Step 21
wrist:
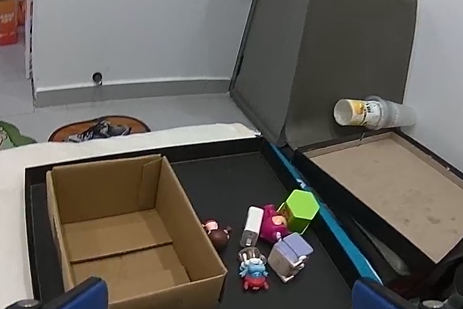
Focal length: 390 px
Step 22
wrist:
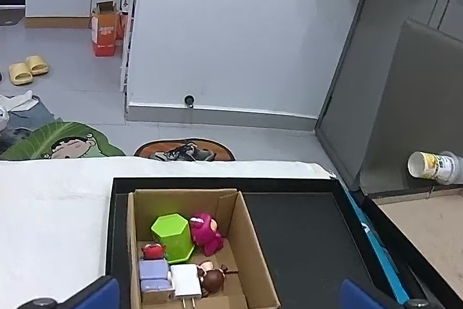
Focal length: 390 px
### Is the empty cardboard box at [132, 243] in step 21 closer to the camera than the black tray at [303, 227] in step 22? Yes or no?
yes

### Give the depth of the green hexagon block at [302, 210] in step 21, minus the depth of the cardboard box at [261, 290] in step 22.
9.6cm

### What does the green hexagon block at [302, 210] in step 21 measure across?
approx. 5.0cm

